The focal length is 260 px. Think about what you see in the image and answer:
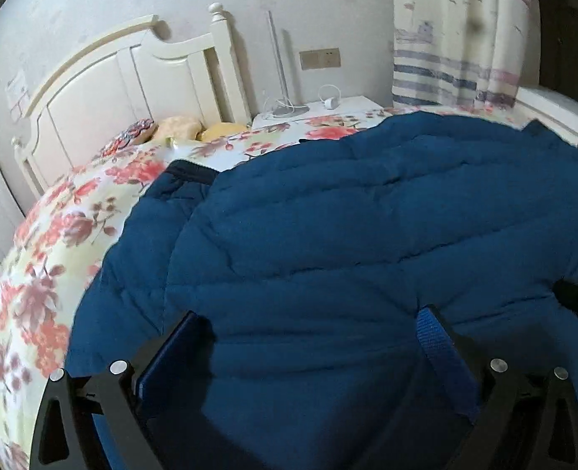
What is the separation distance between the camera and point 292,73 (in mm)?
960

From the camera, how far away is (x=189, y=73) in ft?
2.882

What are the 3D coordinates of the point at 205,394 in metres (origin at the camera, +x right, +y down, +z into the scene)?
(-0.032, 0.059, 0.080)

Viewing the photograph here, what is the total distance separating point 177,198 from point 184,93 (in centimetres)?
102.3

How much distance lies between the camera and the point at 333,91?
1.018 metres

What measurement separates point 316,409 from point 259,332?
0.037 meters

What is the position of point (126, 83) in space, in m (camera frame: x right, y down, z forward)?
(-0.760, -0.690, 0.855)

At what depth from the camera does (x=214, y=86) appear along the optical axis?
0.941m

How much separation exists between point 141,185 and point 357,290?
0.374 m

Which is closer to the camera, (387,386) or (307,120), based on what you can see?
(387,386)

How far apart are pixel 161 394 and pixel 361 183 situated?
12.8cm

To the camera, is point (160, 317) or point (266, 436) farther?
point (160, 317)

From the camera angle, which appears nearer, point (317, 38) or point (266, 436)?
point (266, 436)

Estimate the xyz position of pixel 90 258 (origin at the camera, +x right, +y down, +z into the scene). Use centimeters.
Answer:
(-23.2, 2.6, 23.2)

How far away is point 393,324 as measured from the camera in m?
0.086

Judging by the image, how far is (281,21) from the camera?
0.799 meters

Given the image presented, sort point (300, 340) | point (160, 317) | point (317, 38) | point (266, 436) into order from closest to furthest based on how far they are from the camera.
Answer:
point (266, 436)
point (300, 340)
point (160, 317)
point (317, 38)

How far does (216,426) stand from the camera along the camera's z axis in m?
0.068

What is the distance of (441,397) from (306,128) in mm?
387

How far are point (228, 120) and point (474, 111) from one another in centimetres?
96.9

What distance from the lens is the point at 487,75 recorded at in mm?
368

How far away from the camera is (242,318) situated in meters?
0.098

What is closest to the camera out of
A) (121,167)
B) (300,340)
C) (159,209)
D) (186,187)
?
(300,340)
